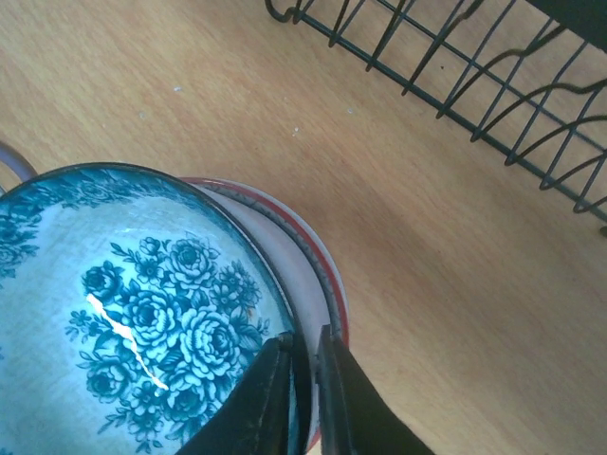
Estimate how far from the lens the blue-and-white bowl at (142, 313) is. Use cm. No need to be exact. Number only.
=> 14
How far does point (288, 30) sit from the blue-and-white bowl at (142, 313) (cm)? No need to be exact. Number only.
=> 20
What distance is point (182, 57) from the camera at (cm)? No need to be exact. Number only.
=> 24
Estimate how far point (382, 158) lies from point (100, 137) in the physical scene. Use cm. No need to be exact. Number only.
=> 18
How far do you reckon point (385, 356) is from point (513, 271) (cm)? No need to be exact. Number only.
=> 10
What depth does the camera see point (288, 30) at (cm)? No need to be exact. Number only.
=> 25
